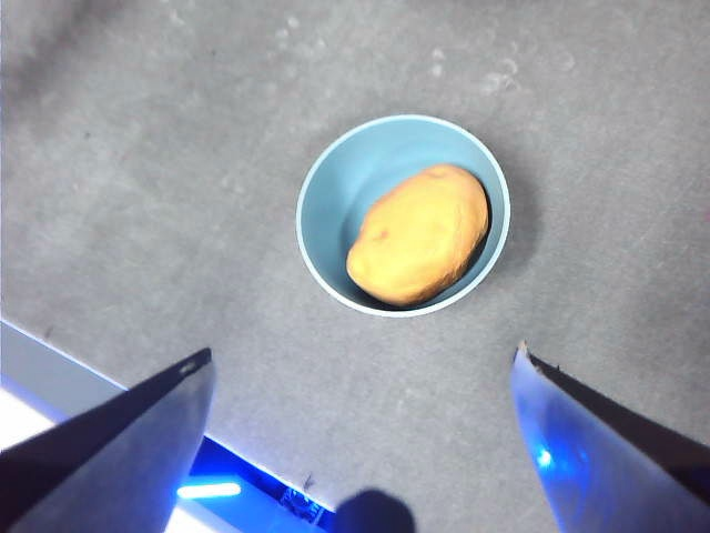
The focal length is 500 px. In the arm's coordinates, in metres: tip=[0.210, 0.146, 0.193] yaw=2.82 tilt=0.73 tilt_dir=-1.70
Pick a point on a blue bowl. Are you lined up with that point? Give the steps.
Blue bowl: at (324, 199)
Going straight down, the gripper lands at: (409, 409)
Offset right in the picture: about -0.047 m
Offset up in the picture: about 0.123 m
Picture right, in the arm's axes = (cos(yaw), sin(yaw)) = (cos(2.82), sin(2.82)) = (-0.949, 0.316)
Picture up, in the arm's axes = (-sin(yaw), cos(yaw)) = (-0.316, -0.949)
Move = offset right * picture right + offset up * picture up = -0.047 * (-0.949, 0.316) + 0.123 * (-0.316, -0.949) = (0.006, -0.132) m
Goal = tip + move = (0.210, 0.146) + (0.006, -0.132) = (0.216, 0.014) m
Distance to move = sqrt(0.006^2 + (-0.132)^2) = 0.132 m
Lined up (within 0.02 m)? 0.132 >= 0.02, so no
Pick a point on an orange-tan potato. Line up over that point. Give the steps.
Orange-tan potato: at (421, 235)
Going straight down, the gripper lands at: (409, 409)
Offset right in the picture: about 0.013 m
Offset up in the picture: about 0.089 m
Picture right, in the arm's axes = (cos(yaw), sin(yaw)) = (cos(2.82), sin(2.82)) = (-0.949, 0.316)
Picture up, in the arm's axes = (-sin(yaw), cos(yaw)) = (-0.316, -0.949)
Move = offset right * picture right + offset up * picture up = 0.013 * (-0.949, 0.316) + 0.089 * (-0.316, -0.949) = (-0.040, -0.080) m
Goal = tip + move = (0.210, 0.146) + (-0.040, -0.080) = (0.170, 0.066) m
Distance to move = sqrt((-0.040)^2 + (-0.080)^2) = 0.089 m
Already lined up (within 0.02 m)? 0.089 >= 0.02, so no
